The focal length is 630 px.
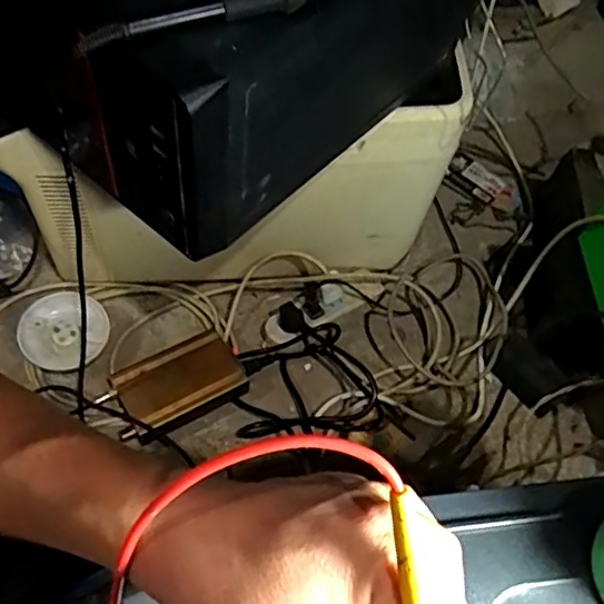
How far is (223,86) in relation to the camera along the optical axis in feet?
1.23

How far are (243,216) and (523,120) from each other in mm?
705

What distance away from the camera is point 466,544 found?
274 mm

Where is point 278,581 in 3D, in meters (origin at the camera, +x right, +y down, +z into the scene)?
(-0.007, 0.087, 0.194)

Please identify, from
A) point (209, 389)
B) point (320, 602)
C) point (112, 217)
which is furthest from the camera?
point (112, 217)

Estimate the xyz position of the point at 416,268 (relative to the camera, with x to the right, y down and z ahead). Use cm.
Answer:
(16.1, -4.7, 89.7)

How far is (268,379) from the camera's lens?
82.9cm

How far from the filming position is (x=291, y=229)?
76.3 cm

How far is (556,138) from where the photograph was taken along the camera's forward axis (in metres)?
1.04

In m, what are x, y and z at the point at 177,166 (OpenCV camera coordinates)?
(-0.084, -0.091, 0.424)

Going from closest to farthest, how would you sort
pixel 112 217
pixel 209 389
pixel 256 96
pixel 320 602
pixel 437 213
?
1. pixel 320 602
2. pixel 256 96
3. pixel 209 389
4. pixel 112 217
5. pixel 437 213

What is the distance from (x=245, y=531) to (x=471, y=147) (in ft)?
2.97

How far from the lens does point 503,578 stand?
0.27 meters

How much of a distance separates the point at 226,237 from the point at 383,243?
0.36 meters

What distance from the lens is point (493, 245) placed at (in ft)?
3.08

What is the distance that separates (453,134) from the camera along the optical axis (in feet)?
2.15

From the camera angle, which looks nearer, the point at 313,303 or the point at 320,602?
the point at 320,602

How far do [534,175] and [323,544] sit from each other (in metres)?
0.92

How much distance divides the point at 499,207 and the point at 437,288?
180 mm

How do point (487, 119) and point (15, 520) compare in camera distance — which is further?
point (487, 119)

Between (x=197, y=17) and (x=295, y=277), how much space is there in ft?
1.63

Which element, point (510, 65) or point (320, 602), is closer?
point (320, 602)

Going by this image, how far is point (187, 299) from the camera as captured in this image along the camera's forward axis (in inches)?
33.92
